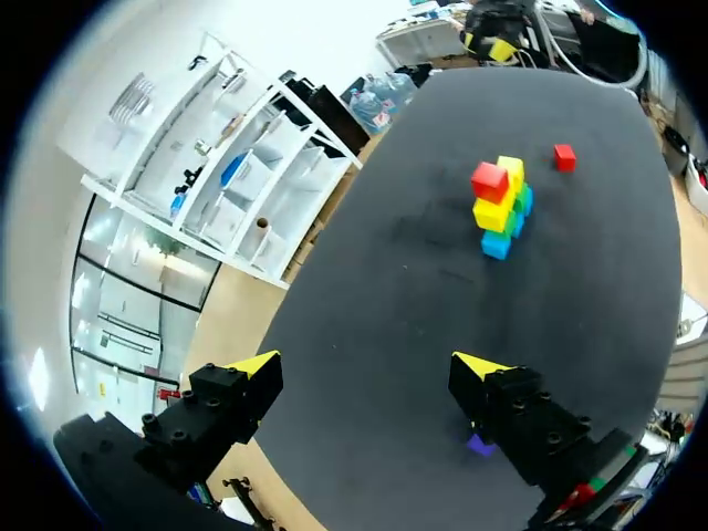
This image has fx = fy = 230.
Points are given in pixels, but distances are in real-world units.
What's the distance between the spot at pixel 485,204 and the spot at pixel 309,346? 353mm.
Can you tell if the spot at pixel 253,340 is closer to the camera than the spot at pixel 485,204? Nope.
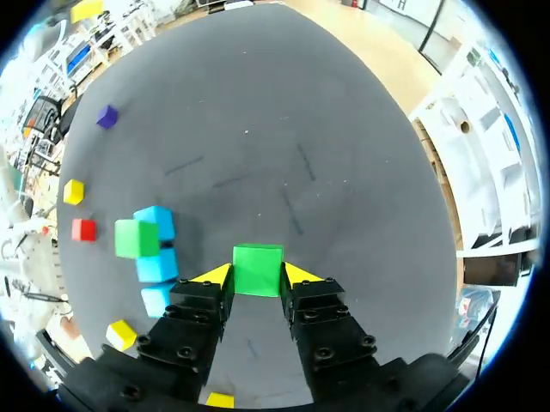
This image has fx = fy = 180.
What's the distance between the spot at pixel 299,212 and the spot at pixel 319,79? 187mm.
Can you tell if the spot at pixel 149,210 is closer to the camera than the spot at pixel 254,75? Yep.
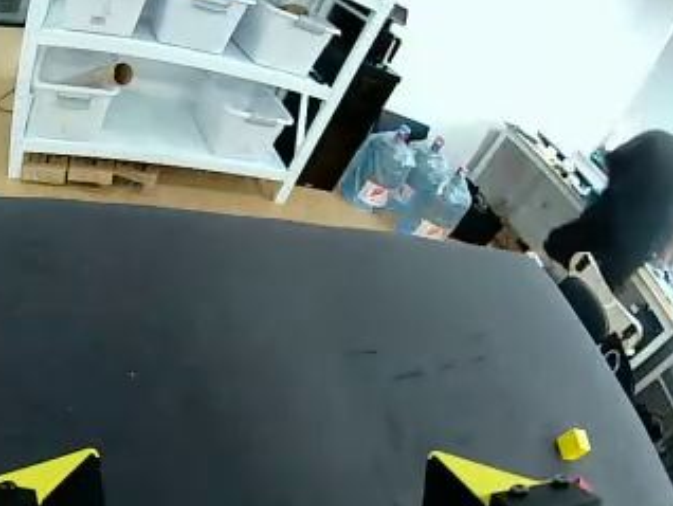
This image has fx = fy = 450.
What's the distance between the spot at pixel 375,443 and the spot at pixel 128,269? 257mm.
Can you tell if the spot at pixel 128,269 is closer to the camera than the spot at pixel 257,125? Yep.
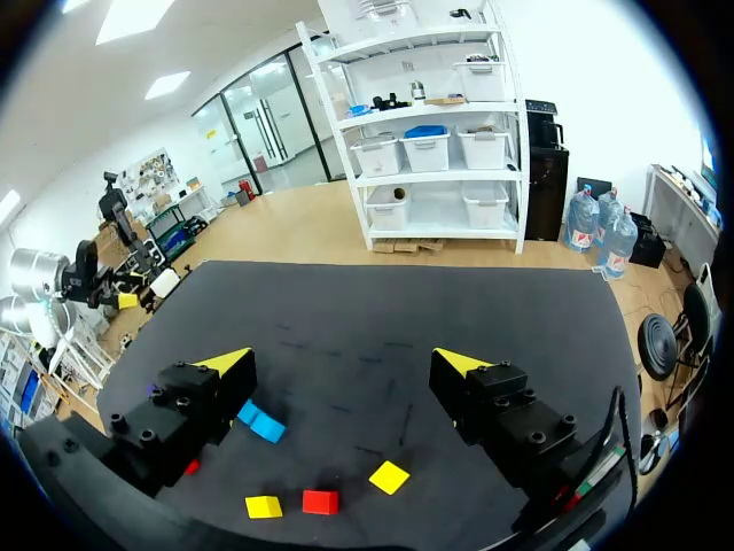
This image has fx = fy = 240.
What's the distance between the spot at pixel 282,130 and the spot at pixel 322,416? 3979mm.
